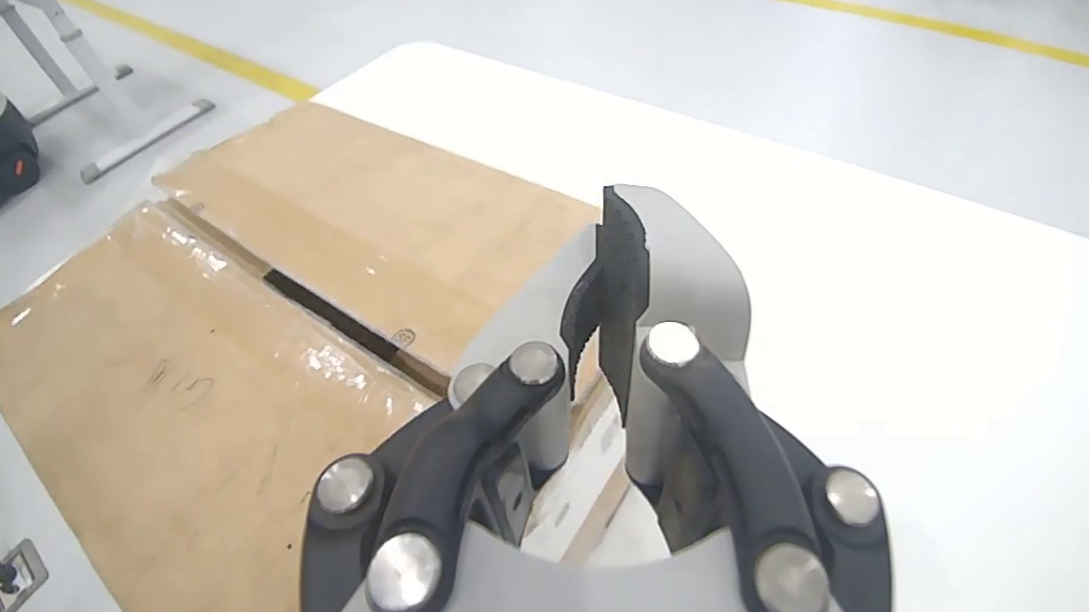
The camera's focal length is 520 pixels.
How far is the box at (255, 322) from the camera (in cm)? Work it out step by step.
True size ~ 25.8 cm
Edge pixels: (98, 573), (378, 127)
Size in the image = sqrt((378 - 98)**2 + (573 - 127)**2) = 527 px
Distance = focal length * true size / size in the image = 520 * 25.8 / 527 = 25.5 cm
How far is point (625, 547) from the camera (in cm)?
30.6
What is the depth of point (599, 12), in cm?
211.8
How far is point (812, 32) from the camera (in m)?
1.891
